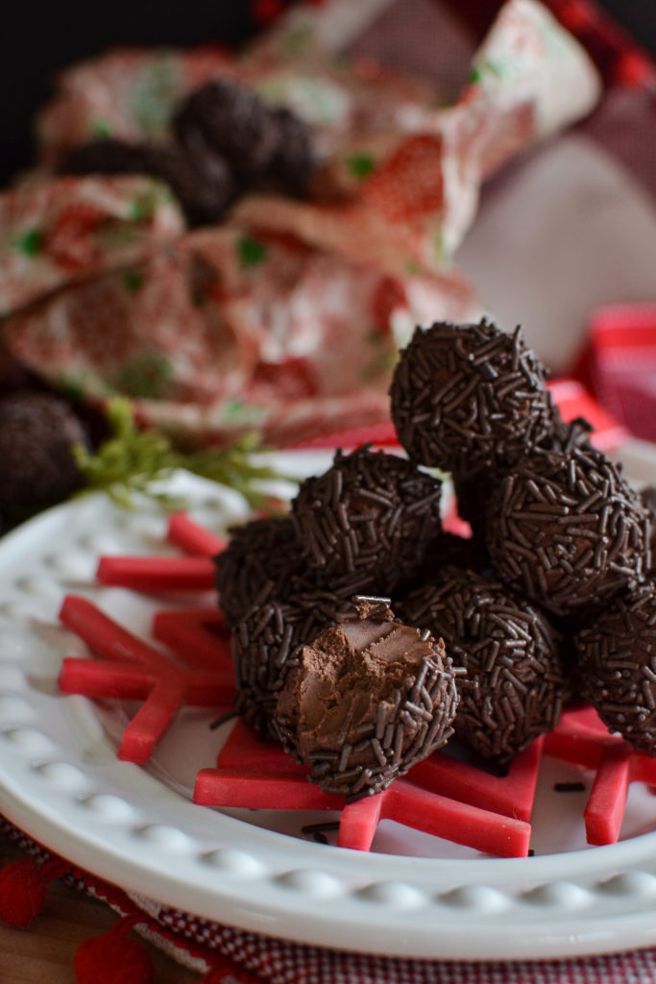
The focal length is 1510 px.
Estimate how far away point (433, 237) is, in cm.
44.4
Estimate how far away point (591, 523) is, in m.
0.267
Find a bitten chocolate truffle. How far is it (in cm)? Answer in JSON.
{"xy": [367, 701], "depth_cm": 25.3}
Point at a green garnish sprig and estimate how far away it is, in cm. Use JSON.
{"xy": [162, 459], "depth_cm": 38.0}
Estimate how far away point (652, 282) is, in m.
0.529
